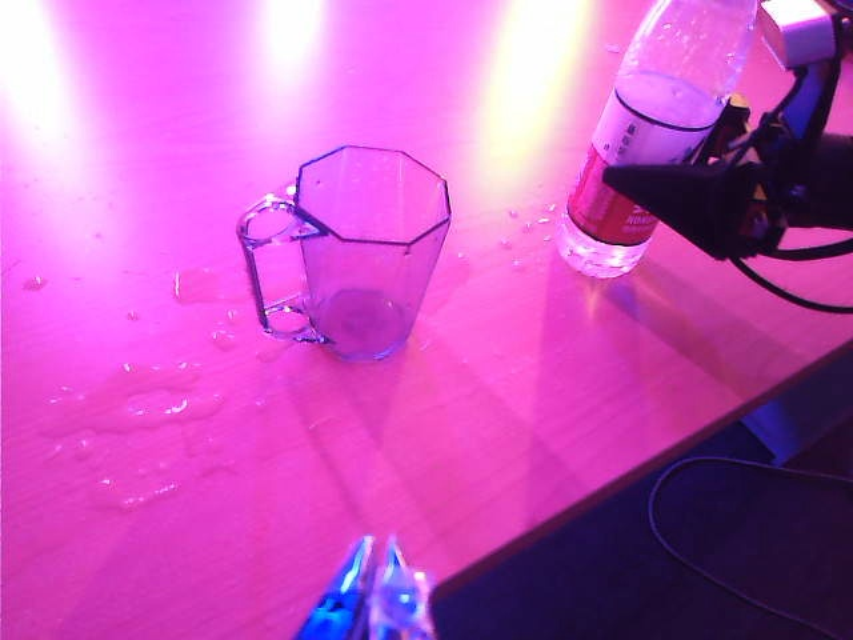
**left shift needed to align gripper with the mug?**
Yes.

**Report fingertip-to-bottle near column 685, row 56 range. Report lengths in millimetres. Answer in a sentence.**
Distance from the claw tips to the bottle near column 685, row 56 is estimated at 340mm.

**Going 580mm along the direction the fingers point: short of the mug still?**
No.

